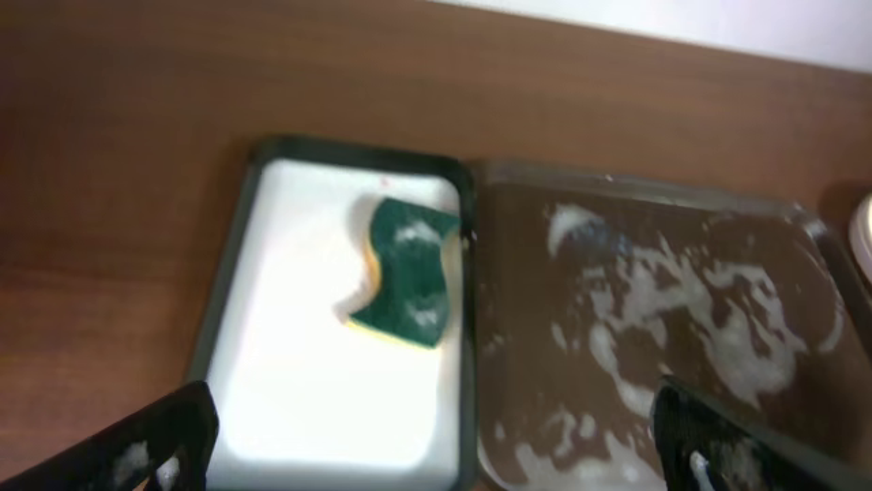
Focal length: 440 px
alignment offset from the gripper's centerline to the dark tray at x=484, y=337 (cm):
right: 4 and down: 15
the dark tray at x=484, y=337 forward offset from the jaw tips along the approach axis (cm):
22
